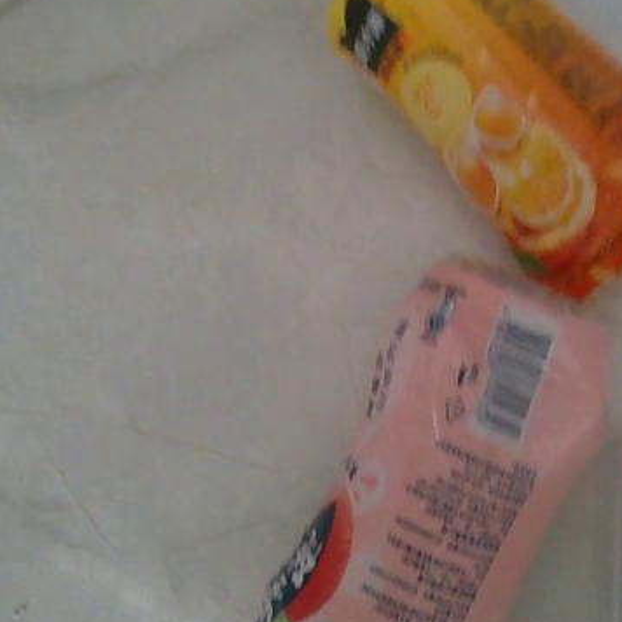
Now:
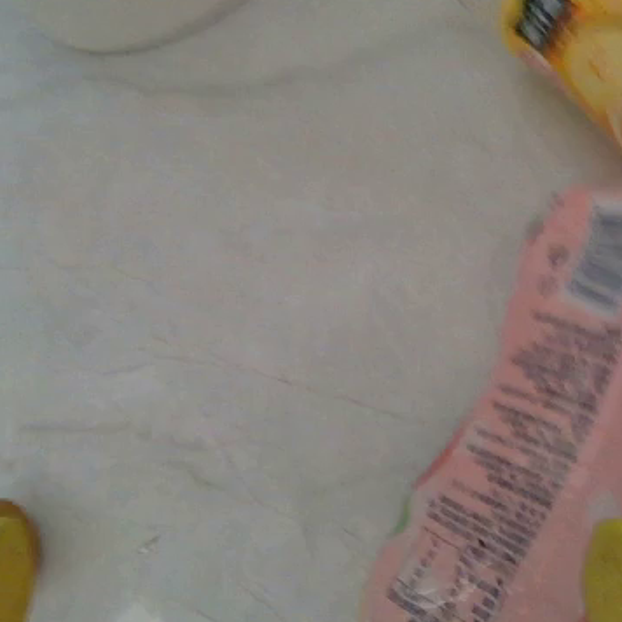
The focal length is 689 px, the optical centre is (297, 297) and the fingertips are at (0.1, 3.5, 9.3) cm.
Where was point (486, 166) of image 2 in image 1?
[329, 185]
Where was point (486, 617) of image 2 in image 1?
out of view
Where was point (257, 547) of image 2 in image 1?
[128, 607]
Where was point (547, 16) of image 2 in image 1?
[374, 36]
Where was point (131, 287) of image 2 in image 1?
out of view
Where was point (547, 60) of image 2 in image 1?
[379, 79]
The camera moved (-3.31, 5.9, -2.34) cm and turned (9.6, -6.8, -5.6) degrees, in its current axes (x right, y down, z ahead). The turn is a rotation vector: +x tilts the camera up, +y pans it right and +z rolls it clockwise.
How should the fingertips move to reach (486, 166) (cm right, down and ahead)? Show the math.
Same point in image 1: (329, 185)
Lens distortion: small
Corrected for the turn = (329, 185) rotated by (-9.6, 6.8, 5.6) degrees = (416, 308)
Parallax in y = 308 - 166 = 142 px
Pixels from centre = 308 - 297 = 11 px
Depth = (focal length * move down - pixels from centre * move ahead) / parallax = (689 * 5.9 - 11 * (-2.34)) / 142 = (4065.1 - (-25.74)) / 142 = 4090.84 / 142 = 28.8 cm
Right of the camera = (x - centre x) * depth / focal length = (486 - 297) * 28.8 / 689 = 7.9 cm
Down from the camera = (y - centre y) * depth / focal length = (166 - 297) * 28.8 / 689 = -5.5 cm
Offset = (right, down, depth) - fingertips = (7.9, -5.5, 28.8) - (0.1, 3.5, 9.3) = (7.8, -9.0, 19.5) cm
Is that point where the fingertips would close? no
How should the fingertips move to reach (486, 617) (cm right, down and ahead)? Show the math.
Same point in image 1: out of view, so can't triangulate
Estimated depth ~ 17.8 cm
Right of the camera = (x - centre x) * depth / focal length = (486 - 297) * 17.8 / 689 = 4.9 cm
Down from the camera = (y - centre y) * depth / focal length = (617 - 297) * 17.8 / 689 = 8.3 cm
Offset = (right, down, depth) - fingertips = (4.9, 8.3, 17.8) - (0.1, 3.5, 9.3) = (4.8, 4.8, 8.5) cm
Is that point where the fingertips would close? no
